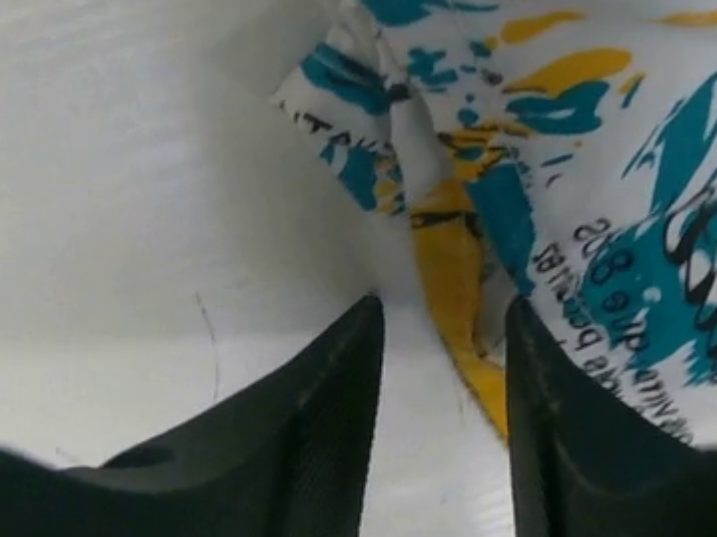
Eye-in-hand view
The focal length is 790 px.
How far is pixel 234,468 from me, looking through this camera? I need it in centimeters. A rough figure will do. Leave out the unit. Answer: 7
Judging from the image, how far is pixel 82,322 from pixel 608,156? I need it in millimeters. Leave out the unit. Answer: 96
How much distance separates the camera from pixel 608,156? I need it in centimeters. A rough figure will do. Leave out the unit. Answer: 13
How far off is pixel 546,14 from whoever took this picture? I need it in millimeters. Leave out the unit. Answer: 111
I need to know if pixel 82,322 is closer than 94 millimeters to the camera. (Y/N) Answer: N
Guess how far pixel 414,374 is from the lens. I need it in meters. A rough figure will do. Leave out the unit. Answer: 0.17
